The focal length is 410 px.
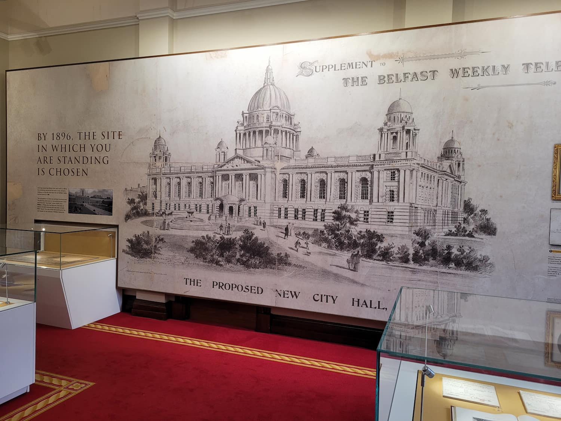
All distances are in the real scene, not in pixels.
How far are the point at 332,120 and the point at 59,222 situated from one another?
178 inches

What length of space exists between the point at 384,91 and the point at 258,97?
156 centimetres

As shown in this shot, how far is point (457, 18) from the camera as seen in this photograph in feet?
15.5

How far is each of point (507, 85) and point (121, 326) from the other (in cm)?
546

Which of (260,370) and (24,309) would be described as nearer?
(24,309)

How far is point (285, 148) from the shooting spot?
506 cm

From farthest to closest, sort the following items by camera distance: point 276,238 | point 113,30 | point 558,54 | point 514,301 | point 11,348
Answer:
point 113,30
point 276,238
point 558,54
point 11,348
point 514,301

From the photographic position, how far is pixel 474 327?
6.95 feet

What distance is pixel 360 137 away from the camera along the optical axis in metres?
4.73

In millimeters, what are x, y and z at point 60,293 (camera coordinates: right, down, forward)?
(-2831, 1065, 5242)

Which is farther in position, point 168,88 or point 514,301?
point 168,88

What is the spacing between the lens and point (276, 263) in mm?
5125

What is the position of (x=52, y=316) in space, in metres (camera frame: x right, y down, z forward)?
(-3.03, 1.40, 5.41)

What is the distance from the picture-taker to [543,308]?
2.37 metres

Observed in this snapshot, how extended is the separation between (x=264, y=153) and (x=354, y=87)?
53.0 inches

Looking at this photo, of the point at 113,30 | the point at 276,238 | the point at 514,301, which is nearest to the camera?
the point at 514,301

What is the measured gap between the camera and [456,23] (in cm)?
432

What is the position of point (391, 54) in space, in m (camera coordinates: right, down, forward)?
(1.25, -1.76, 4.58)

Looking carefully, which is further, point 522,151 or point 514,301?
point 522,151

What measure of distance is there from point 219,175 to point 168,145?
0.91m

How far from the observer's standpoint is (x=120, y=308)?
618 centimetres

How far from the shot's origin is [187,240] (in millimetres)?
5598

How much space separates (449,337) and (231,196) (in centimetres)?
377
